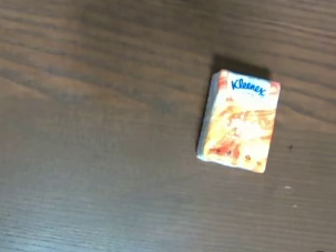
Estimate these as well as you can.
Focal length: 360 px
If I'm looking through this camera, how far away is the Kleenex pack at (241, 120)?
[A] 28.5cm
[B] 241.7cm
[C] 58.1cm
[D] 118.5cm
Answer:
[A] 28.5cm
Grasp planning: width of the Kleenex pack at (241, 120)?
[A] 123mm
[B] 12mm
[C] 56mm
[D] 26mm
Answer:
[C] 56mm
